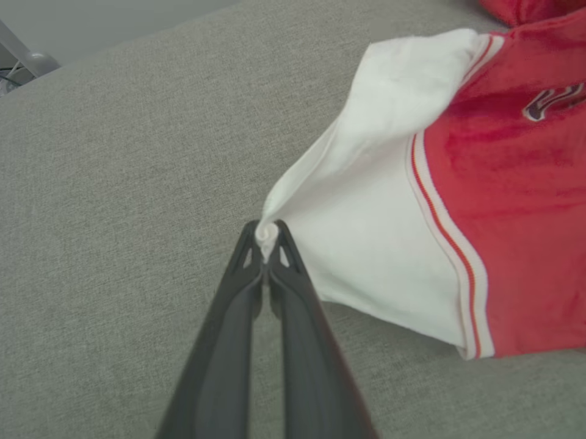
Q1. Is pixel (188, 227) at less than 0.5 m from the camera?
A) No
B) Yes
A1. B

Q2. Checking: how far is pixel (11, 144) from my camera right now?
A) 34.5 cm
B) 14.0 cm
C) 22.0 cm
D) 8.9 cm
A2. C

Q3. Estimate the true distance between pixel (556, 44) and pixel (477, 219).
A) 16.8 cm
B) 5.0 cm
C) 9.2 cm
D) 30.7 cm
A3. C

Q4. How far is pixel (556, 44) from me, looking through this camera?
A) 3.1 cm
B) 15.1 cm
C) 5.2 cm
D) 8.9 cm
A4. B

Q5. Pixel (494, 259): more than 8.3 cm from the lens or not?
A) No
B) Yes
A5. B

